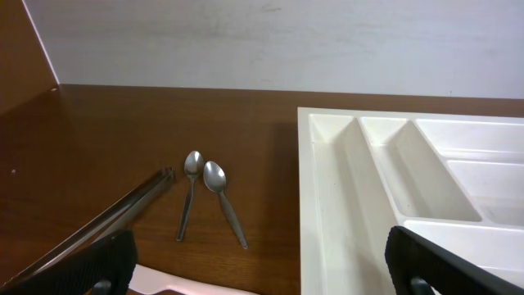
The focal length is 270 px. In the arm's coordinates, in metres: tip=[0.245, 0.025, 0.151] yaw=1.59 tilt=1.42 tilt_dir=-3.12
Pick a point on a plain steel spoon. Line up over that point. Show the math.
Plain steel spoon: at (193, 165)
Going straight down, the gripper lands: below the picture
Gap right in the picture ~ -0.096 m
Gap up in the picture ~ 0.237 m
Picture right, in the arm's axes = (cos(yaw), sin(yaw)) = (cos(1.59), sin(1.59)) = (-0.019, 1.000)
Picture up, in the arm's axes = (-sin(yaw), cos(yaw)) = (-1.000, -0.019)
Move = gap right * picture right + gap up * picture up = -0.096 * (-0.019, 1.000) + 0.237 * (-1.000, -0.019) = (-0.235, -0.101) m
Goal = tip + move = (0.245, 0.025) + (-0.235, -0.101) = (0.010, -0.076) m
Distance to move = sqrt((-0.235)**2 + (-0.101)**2) = 0.256 m
Lined up before the move (within 0.02 m)? 0.256 >= 0.02, so no
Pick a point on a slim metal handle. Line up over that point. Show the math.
Slim metal handle: at (228, 210)
Going straight down, the gripper lands: below the picture
Gap right in the picture ~ -0.040 m
Gap up in the picture ~ 0.163 m
Picture right, in the arm's axes = (cos(yaw), sin(yaw)) = (cos(1.59), sin(1.59)) = (-0.019, 1.000)
Picture up, in the arm's axes = (-sin(yaw), cos(yaw)) = (-1.000, -0.019)
Move = gap right * picture right + gap up * picture up = -0.040 * (-0.019, 1.000) + 0.163 * (-1.000, -0.019) = (-0.162, -0.043) m
Goal = tip + move = (0.245, 0.025) + (-0.162, -0.043) = (0.083, -0.018) m
Distance to move = sqrt((-0.162)**2 + (-0.043)**2) = 0.168 m
Lined up before the move (within 0.02 m)? 0.168 >= 0.02, so no
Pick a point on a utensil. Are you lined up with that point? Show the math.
Utensil: at (214, 172)
Going straight down, the gripper lands: below the picture
Gap right in the picture ~ -0.062 m
Gap up in the picture ~ 0.208 m
Picture right, in the arm's axes = (cos(yaw), sin(yaw)) = (cos(1.59), sin(1.59)) = (-0.019, 1.000)
Picture up, in the arm's axes = (-sin(yaw), cos(yaw)) = (-1.000, -0.019)
Move = gap right * picture right + gap up * picture up = -0.062 * (-0.019, 1.000) + 0.208 * (-1.000, -0.019) = (-0.207, -0.066) m
Goal = tip + move = (0.245, 0.025) + (-0.207, -0.066) = (0.038, -0.041) m
Distance to move = sqrt((-0.207)**2 + (-0.066)**2) = 0.217 m
Lined up (within 0.02 m)? 0.217 >= 0.02, so no
